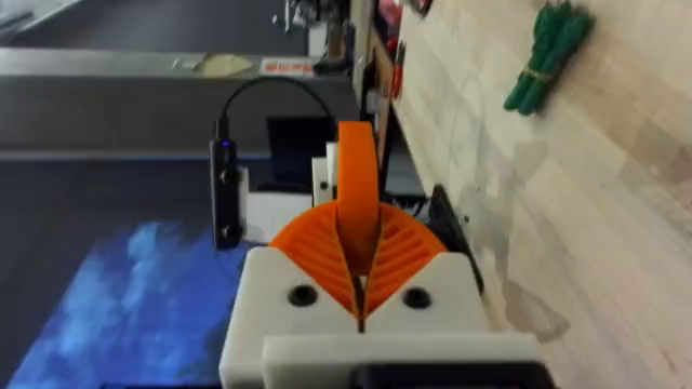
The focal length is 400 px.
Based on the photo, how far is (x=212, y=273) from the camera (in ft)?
8.200

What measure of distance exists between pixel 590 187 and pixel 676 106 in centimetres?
8.0

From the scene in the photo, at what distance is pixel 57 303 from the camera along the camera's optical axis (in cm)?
233.5

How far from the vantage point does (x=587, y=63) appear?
0.286 m

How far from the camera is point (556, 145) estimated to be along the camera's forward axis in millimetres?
322

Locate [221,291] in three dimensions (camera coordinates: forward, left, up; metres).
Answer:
(2.431, 0.795, -0.631)

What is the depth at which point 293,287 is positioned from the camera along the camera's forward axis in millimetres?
140

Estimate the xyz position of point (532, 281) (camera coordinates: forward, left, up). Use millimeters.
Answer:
(360, -166, -85)

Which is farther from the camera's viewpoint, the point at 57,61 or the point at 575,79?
the point at 57,61

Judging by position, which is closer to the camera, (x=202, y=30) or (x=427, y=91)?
(x=427, y=91)

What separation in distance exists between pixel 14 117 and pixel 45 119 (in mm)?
188

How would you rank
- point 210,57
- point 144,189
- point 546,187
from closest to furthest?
point 546,187 < point 144,189 < point 210,57

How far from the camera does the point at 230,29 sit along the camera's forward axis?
447.8cm

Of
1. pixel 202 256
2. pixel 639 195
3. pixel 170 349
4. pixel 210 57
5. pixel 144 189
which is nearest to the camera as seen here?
pixel 639 195

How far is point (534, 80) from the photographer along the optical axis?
12.75 inches

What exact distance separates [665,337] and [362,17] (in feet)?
7.232

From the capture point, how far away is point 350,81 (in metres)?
2.968

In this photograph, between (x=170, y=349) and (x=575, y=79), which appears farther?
(x=170, y=349)

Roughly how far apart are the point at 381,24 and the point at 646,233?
1624mm

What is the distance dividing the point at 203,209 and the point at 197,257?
373 mm

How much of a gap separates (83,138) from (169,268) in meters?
1.206

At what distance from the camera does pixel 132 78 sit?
9.650ft

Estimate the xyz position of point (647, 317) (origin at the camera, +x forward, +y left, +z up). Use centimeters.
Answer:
(23.4, -17.6, -7.6)
